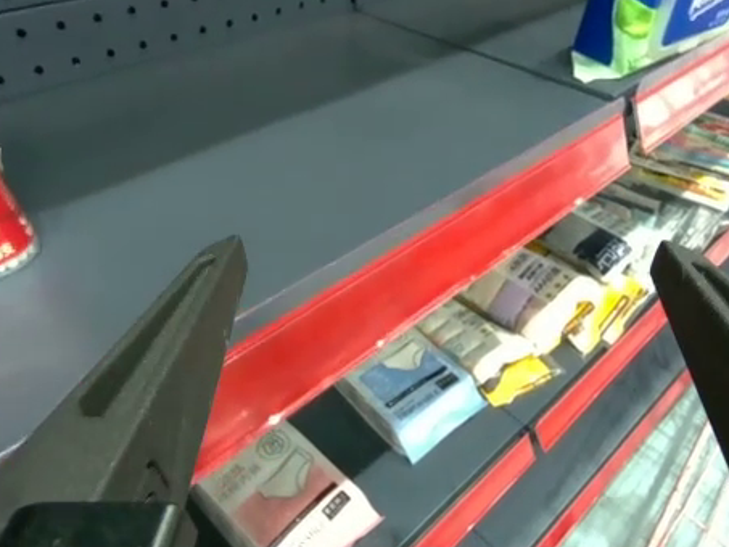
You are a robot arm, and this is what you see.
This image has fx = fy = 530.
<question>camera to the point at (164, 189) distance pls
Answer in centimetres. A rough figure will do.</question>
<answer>31 centimetres</answer>
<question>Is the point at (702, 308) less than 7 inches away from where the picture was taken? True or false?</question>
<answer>true</answer>
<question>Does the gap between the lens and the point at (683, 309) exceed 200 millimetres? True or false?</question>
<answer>false</answer>
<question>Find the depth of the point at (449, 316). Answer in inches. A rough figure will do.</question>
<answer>29 inches</answer>
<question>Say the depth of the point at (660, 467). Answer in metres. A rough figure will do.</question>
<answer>1.08 metres</answer>
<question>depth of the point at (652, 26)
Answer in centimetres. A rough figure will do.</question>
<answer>35 centimetres</answer>
